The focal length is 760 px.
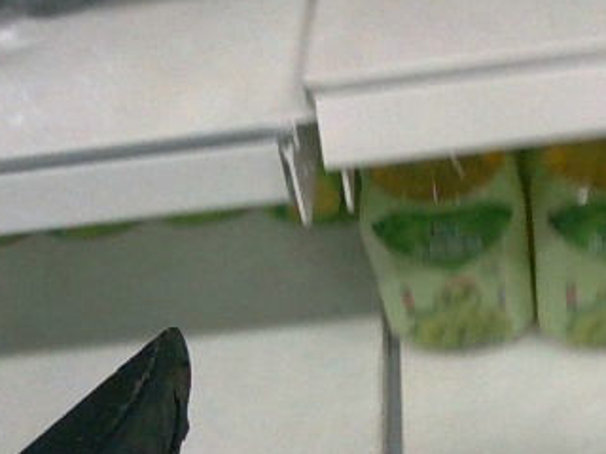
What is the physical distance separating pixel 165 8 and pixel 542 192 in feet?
0.726

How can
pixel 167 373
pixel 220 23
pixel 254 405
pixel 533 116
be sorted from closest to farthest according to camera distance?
pixel 167 373, pixel 533 116, pixel 220 23, pixel 254 405

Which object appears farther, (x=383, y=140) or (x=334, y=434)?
(x=334, y=434)

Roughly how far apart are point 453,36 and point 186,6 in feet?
0.517

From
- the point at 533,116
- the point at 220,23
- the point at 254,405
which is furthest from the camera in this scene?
the point at 254,405

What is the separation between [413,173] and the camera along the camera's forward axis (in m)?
0.403

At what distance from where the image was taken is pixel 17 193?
346mm

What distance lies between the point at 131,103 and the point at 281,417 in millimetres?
254

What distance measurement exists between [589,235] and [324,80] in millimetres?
181

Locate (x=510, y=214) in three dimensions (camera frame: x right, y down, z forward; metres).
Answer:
(0.115, -0.007, 0.406)

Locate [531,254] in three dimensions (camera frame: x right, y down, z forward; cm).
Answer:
(13.8, 1.7, 44.3)

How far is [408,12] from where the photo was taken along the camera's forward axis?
1.066ft

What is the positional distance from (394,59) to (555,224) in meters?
0.151

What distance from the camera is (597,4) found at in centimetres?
29.7

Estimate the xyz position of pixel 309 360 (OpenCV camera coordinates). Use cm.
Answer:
(0.6, 9.3, 53.8)

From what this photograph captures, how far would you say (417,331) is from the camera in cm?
48.8

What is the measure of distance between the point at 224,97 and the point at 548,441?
0.283 meters

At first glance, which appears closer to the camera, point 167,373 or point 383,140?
point 167,373

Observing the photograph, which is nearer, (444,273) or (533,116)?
(533,116)

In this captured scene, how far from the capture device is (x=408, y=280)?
449mm

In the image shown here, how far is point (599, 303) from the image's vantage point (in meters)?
0.430

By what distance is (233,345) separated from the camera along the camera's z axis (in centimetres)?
56.3

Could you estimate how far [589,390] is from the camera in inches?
18.00
